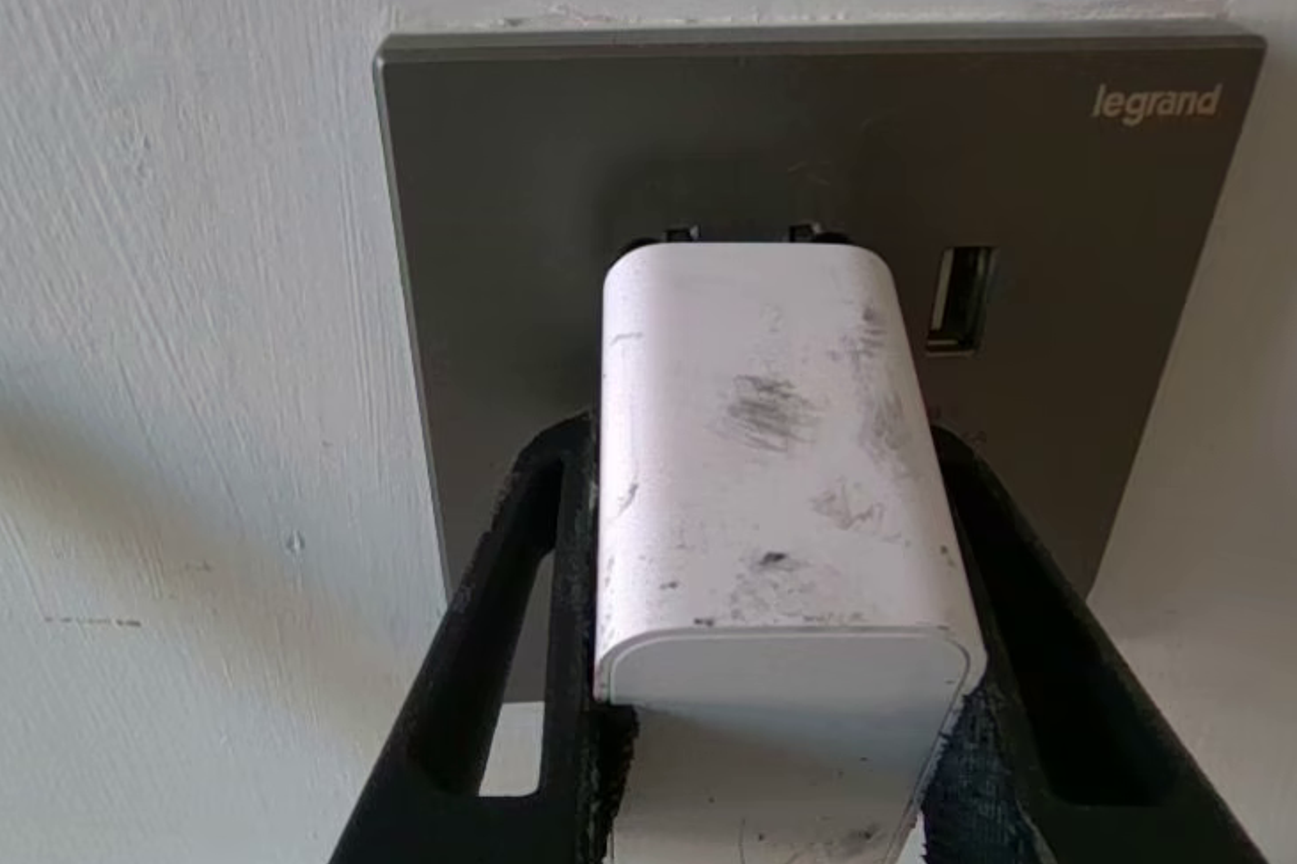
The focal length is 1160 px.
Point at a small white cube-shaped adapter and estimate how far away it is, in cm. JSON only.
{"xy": [792, 644], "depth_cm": 8.9}
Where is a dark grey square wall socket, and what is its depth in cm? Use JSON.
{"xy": [1005, 153], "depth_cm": 11.4}
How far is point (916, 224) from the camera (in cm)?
11.8
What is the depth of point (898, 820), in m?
0.105
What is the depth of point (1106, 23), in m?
0.113
